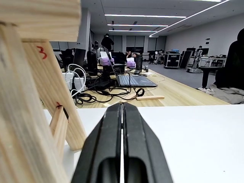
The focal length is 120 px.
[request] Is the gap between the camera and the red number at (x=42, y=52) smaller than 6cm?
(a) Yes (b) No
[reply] b
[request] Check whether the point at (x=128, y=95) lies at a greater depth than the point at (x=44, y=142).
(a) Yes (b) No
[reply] a
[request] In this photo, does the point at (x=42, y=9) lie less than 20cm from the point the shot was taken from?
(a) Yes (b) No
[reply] a
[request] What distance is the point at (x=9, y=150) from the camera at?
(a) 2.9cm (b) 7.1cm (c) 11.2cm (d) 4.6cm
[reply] b
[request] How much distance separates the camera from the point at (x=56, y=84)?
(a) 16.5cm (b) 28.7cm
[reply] a
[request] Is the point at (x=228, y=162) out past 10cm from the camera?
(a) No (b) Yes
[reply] b
